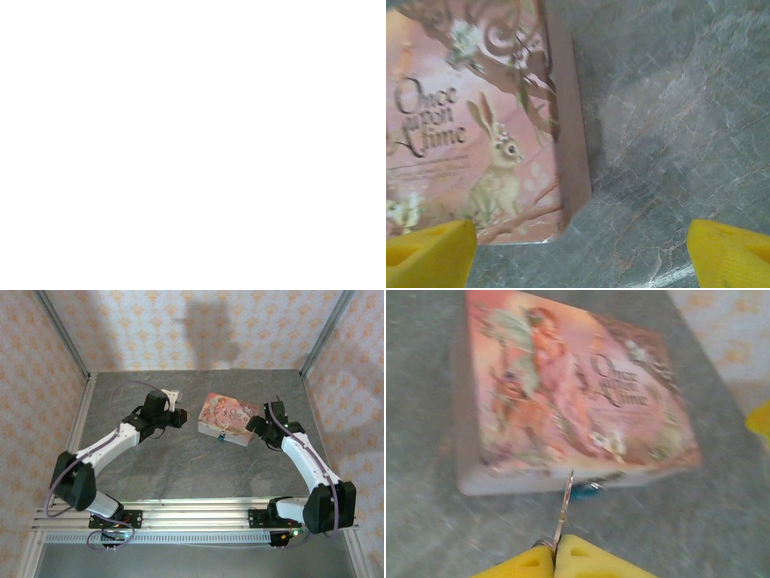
Q1. Camera-to-padlock located at <586, 487> range? Answer in a sentence.
A1. The padlock located at <586, 487> sits 29.8 centimetres from the camera.

Q2. Camera-to-surface at <559, 313> range? Answer in a sentence.
A2. The surface at <559, 313> sits 30.9 centimetres from the camera.

Q3. Camera-to-surface at <512, 361> range? Answer in a sentence.
A3. The surface at <512, 361> sits 25.2 centimetres from the camera.

Q4. Camera-to-box located at <570, 400> range? Answer in a sentence.
A4. The box located at <570, 400> sits 27.2 centimetres from the camera.

Q5. Camera-to-surface at <396, 493> range? Answer in a sentence.
A5. The surface at <396, 493> sits 24.0 centimetres from the camera.

Q6. Camera-to-surface at <730, 298> range? Answer in a sentence.
A6. The surface at <730, 298> sits 63.3 centimetres from the camera.

Q7. Less than 10 centimetres between the lens and the surface at <595, 426>? Answer yes or no.
A7. no

Q8. I want to know how far the surface at <688, 548> is from the camera. Answer in a sentence.
A8. Seen from the camera, the surface at <688, 548> lies at a depth of 40.2 centimetres.

